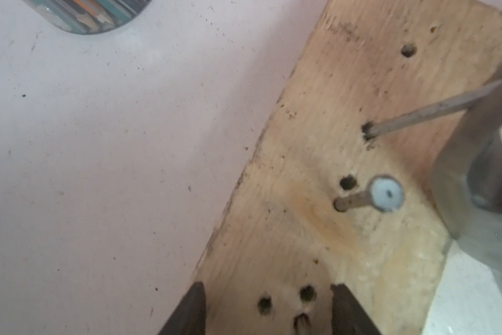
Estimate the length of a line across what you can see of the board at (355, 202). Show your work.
Real size ~ 7.9 cm
Endpoints: (249, 160), (448, 239)
Size in pixels = sqrt((448 - 249)**2 + (239 - 160)**2) = 214 px
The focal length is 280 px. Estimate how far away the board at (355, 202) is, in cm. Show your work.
Distance from the camera = focal length * real size / size in pixels = 280 * 7.9 / 214 = 10.3 cm
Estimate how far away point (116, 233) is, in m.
0.144
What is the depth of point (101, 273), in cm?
14.1
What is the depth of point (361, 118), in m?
0.111
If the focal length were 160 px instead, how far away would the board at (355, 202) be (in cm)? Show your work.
Distance from the camera = focal length * real size / size in pixels = 160 * 7.9 / 214 = 5.9 cm
